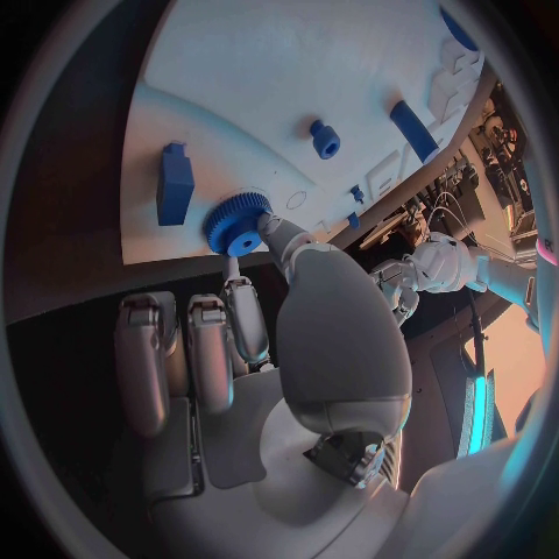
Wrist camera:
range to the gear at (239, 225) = 12 cm
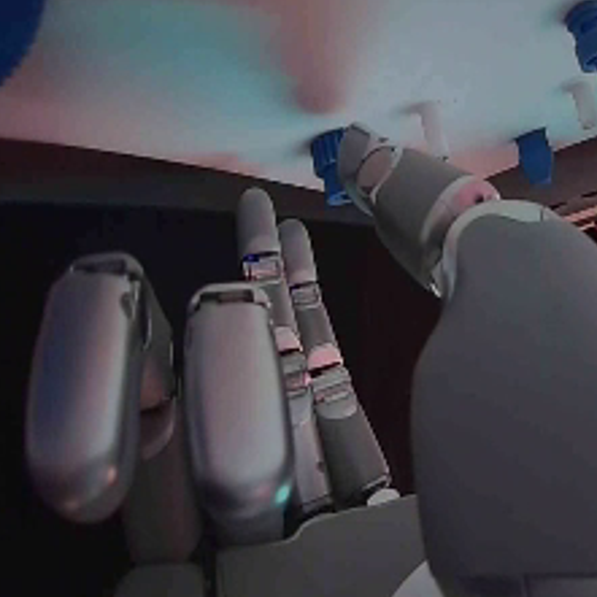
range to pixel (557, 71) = 11 cm
